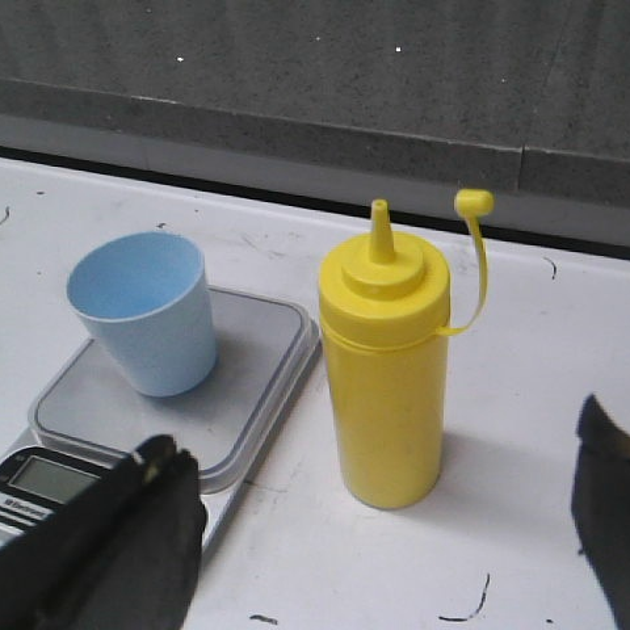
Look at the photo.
Query: After the wrist spins the camera half a turn around its viewing axis, where would the cup be relative to the bottle at [386, 294]: right or left?
Result: right
Query: In the camera image, if the gripper moves a little to the left, is it moving away from or toward the cup?
Result: toward
